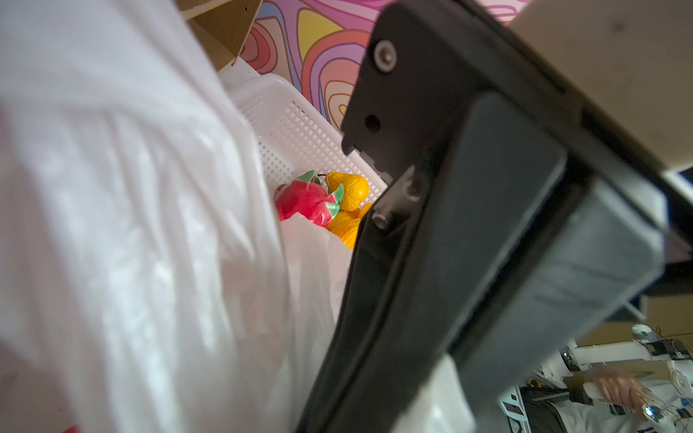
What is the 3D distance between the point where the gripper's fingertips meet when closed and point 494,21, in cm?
10.7

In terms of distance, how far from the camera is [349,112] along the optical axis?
7.7 cm

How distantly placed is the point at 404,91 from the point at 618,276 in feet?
0.189

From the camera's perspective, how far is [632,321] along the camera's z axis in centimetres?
6.3

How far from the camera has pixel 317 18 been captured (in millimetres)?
515

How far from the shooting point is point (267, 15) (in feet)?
1.719

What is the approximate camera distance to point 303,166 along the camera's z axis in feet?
1.589

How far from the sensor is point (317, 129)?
44.5cm

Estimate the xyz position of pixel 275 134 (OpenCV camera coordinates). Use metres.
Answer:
(-0.137, -0.137, 0.455)

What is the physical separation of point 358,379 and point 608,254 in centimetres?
5.2

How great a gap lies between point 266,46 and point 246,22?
13.2 cm

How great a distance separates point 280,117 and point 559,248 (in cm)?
45.7

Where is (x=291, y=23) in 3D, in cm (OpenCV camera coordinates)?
(-12.5, -38.7, 52.9)

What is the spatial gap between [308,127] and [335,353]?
16.93 inches

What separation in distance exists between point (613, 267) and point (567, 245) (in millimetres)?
11

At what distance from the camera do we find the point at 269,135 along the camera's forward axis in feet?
1.492

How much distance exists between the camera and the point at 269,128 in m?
0.447

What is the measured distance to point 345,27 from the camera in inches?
20.46

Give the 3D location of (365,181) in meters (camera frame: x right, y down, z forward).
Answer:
(0.031, -0.056, 0.460)
